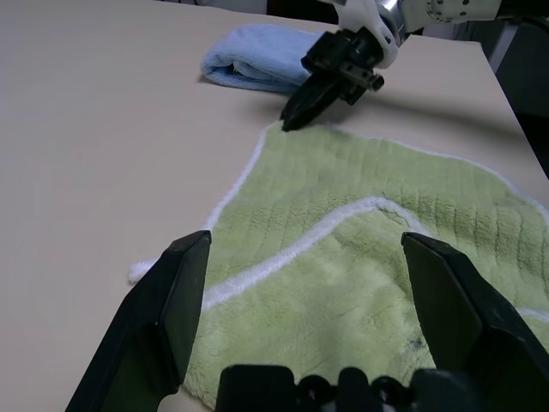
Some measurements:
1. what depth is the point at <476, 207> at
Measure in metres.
0.274
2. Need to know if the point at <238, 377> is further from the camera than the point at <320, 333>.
No
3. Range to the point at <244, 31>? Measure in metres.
0.486
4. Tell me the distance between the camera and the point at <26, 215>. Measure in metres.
0.252
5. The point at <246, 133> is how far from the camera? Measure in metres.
0.355
